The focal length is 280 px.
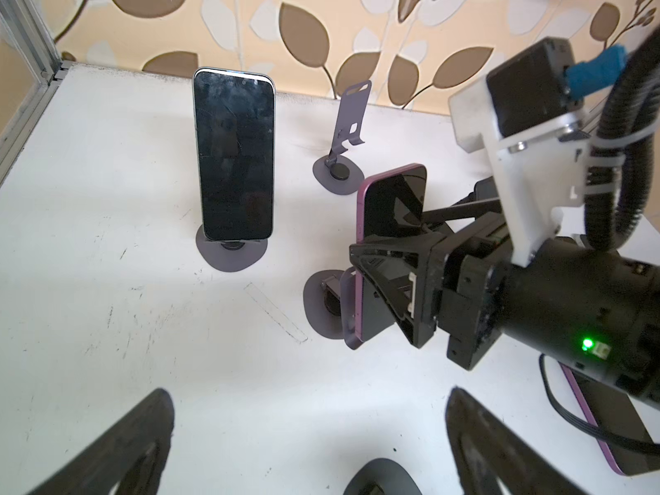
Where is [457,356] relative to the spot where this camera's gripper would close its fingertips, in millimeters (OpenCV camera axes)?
(78, 6, 67)

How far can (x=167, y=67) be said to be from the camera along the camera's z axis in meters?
0.489

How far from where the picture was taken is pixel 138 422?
0.074 meters

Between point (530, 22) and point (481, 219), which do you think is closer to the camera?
point (481, 219)

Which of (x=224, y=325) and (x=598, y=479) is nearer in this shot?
(x=224, y=325)

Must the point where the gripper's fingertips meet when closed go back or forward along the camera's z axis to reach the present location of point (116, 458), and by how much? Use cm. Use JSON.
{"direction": "back", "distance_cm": 2.9}

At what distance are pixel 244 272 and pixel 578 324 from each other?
28.9cm

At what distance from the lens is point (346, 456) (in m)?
0.263

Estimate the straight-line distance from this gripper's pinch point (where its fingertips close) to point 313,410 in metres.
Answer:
0.206

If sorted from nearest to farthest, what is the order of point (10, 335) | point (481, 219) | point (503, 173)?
point (503, 173)
point (481, 219)
point (10, 335)

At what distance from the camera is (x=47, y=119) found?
35.9 cm

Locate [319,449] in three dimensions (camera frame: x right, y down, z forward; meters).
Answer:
(-0.011, 0.177, 0.259)

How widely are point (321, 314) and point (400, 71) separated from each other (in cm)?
50.5

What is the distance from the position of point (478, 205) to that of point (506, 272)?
79 mm

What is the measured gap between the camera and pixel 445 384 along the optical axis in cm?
32.5

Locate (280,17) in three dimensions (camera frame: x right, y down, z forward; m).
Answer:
(-0.085, -0.365, 0.463)

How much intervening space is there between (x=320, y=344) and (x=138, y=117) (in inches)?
16.37

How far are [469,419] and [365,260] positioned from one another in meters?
0.136

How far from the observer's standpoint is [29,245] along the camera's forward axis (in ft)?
0.901

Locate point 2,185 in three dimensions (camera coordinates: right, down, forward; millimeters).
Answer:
(-386, -68, 298)

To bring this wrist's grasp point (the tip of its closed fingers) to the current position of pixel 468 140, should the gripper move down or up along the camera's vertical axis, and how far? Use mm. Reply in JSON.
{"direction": "up", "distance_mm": 103}

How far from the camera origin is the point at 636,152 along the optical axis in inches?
4.87

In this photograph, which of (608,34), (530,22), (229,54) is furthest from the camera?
(608,34)

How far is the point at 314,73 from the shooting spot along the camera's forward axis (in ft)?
1.797

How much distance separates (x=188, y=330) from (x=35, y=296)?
5.96 inches

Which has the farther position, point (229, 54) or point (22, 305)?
point (229, 54)

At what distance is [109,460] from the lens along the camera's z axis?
0.063 meters
